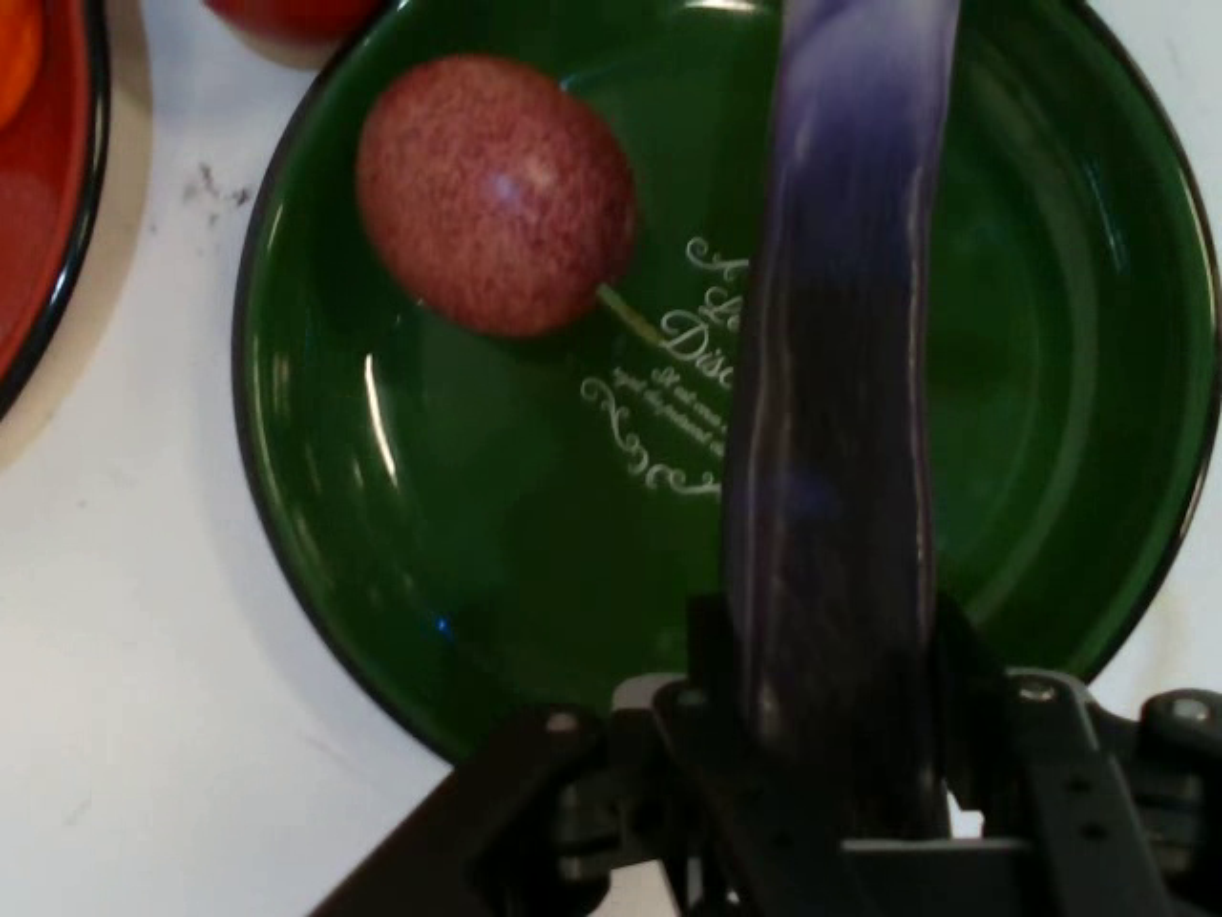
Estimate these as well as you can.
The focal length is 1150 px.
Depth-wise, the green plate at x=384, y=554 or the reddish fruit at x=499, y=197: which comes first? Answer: The reddish fruit is nearer the lens.
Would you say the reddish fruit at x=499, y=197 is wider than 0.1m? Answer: Nope.
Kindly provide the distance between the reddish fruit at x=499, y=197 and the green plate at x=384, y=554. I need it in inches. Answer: Looks like 4.0in.
